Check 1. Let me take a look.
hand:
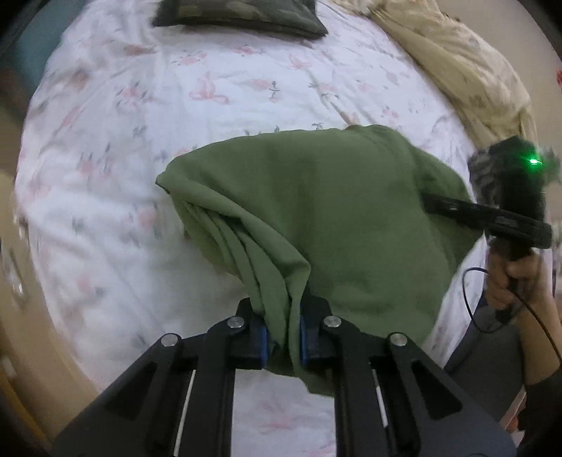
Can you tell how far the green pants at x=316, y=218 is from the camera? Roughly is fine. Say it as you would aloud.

thirteen centimetres

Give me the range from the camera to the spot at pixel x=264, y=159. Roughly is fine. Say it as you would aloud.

thirteen centimetres

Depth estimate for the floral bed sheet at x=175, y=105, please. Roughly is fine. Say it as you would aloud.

twenty centimetres

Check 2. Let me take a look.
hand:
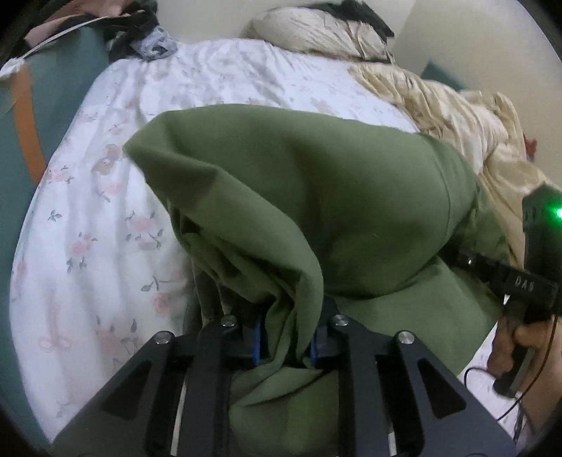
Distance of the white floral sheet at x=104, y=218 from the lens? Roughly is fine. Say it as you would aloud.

seventeen centimetres

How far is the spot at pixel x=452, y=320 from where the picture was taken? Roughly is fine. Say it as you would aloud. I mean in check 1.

twenty-seven centimetres

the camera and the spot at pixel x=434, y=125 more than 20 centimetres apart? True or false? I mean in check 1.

true

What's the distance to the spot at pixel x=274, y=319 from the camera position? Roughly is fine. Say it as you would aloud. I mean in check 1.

eight centimetres

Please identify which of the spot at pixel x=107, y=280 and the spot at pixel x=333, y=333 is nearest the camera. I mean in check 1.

the spot at pixel x=333, y=333

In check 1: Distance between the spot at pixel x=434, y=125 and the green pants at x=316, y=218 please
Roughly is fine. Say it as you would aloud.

forty-seven centimetres

